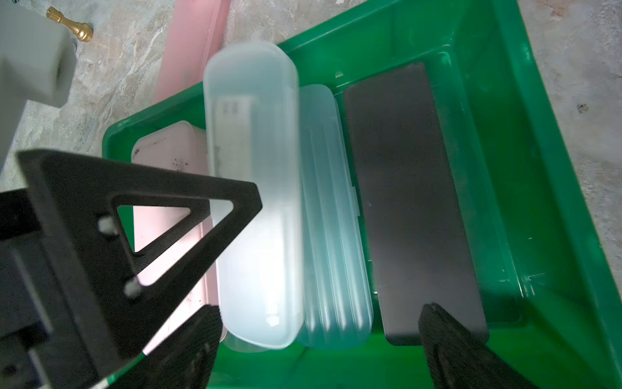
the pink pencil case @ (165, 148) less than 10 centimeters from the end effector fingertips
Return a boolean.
false
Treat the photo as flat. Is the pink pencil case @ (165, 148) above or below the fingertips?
The pink pencil case @ (165, 148) appears above the fingertips in the photo.
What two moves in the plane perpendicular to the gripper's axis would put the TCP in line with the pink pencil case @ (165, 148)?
The alignment correction needed for the pink pencil case @ (165, 148) in the gripper's frame is 14.5 centimeters to the left and 3.0 centimeters up.
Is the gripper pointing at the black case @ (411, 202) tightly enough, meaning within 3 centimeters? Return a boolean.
false
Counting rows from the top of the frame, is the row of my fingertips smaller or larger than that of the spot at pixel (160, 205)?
The row number is larger for the fingertips.
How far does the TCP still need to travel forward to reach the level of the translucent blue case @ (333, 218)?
That'd be 9.6 centimeters.
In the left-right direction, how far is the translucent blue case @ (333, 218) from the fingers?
1.7 centimeters to the right to line up with the translucent blue case @ (333, 218).
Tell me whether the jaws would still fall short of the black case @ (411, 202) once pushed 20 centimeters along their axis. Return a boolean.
false
